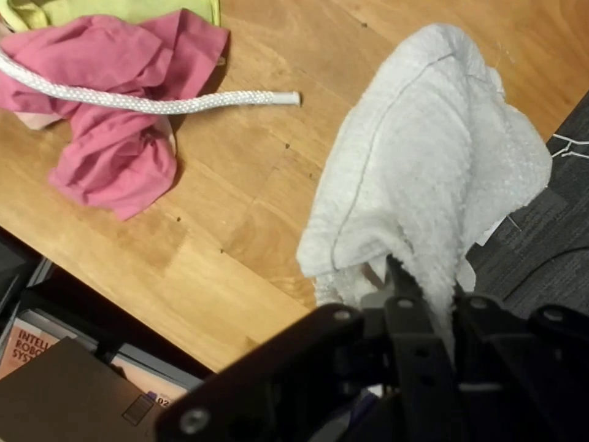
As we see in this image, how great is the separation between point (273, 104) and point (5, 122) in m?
0.34

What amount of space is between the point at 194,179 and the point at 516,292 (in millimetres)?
1293

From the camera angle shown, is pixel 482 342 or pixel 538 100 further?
pixel 538 100

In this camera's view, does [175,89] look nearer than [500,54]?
No

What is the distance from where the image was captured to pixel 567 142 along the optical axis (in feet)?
4.39

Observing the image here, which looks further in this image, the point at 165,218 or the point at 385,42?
the point at 165,218

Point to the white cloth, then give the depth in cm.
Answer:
(413, 148), 15.9 cm

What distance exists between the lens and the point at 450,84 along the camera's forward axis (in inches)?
6.40

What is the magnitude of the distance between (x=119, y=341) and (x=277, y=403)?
1.10 m

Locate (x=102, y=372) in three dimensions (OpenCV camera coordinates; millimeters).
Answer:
(-422, 337, 1036)

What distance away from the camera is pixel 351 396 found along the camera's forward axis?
0.12m

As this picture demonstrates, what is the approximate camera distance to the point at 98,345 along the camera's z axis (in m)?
1.08

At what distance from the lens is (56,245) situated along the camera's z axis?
0.61 meters

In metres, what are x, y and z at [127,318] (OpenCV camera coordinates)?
(-0.417, 0.246, 1.177)

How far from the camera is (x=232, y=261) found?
0.56 meters

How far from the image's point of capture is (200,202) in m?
0.56

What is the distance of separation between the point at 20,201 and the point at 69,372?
523mm

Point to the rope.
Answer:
[124, 101]

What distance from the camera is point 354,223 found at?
0.540 feet
